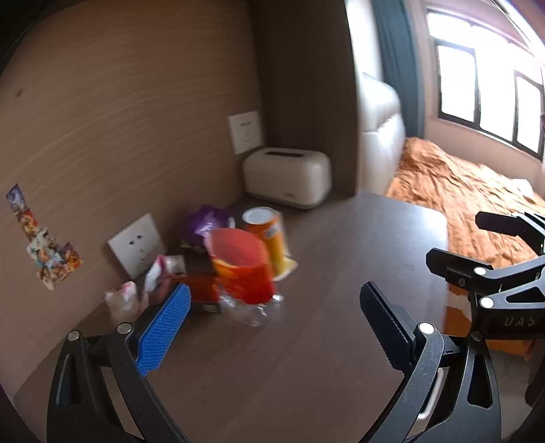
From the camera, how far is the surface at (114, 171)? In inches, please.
9.2 in
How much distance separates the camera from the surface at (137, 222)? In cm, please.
28.3 cm
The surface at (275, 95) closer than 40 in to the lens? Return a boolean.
True
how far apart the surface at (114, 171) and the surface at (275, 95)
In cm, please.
35.7 cm
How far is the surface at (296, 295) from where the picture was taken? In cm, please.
25.0 cm
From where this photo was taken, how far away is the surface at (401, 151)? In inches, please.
49.6 in
